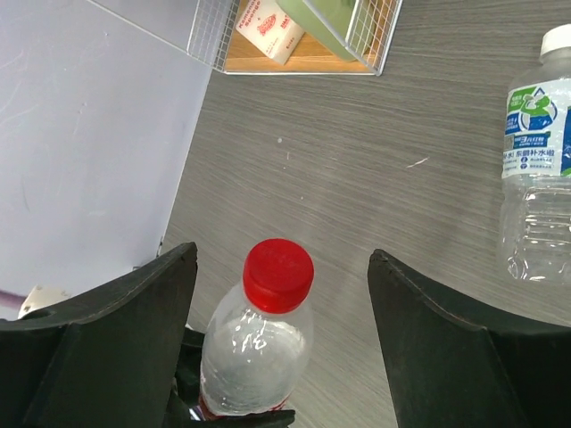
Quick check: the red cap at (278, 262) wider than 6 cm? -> No
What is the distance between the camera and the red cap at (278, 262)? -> It's roughly 15.8 cm from the lens.
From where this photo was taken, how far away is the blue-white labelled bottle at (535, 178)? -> 25.3 cm or so.
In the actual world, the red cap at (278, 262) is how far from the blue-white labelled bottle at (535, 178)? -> About 21.5 cm, straight-line.
